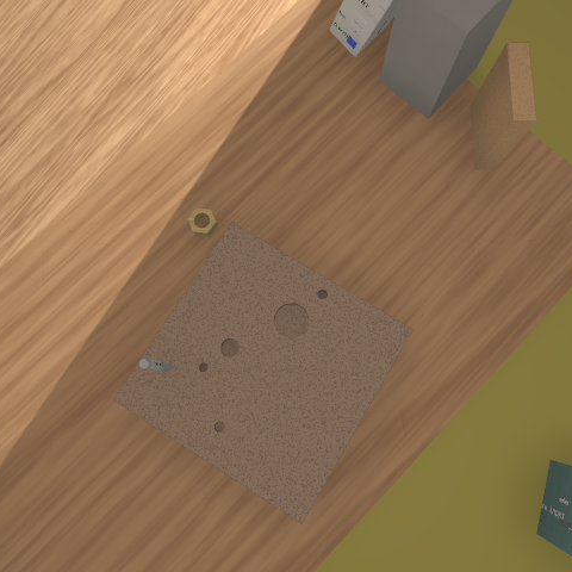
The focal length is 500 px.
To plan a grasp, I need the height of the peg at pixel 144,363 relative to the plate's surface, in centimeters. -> 5.0
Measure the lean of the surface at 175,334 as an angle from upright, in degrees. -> 90
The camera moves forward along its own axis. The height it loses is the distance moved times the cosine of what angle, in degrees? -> 11
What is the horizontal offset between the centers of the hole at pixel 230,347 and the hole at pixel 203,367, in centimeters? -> 2.2
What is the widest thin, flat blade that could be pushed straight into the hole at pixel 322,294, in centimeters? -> 0.7
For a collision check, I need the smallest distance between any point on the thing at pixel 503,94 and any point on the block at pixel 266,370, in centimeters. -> 14.6
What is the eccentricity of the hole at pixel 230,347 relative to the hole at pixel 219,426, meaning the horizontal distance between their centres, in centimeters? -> 5.1
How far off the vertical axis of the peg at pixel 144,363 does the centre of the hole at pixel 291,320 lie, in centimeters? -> 8.7
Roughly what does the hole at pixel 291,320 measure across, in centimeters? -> 2.3
